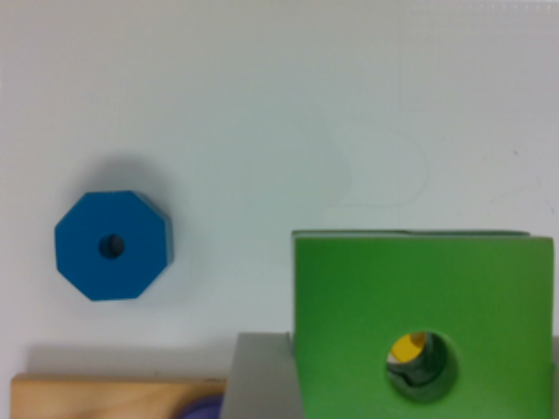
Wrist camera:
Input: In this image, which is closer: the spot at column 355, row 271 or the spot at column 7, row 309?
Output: the spot at column 355, row 271
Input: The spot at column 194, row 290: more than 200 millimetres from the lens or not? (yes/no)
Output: yes
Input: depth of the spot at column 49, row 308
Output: approx. 374 millimetres
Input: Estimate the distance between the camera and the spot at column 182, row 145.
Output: approx. 375 millimetres
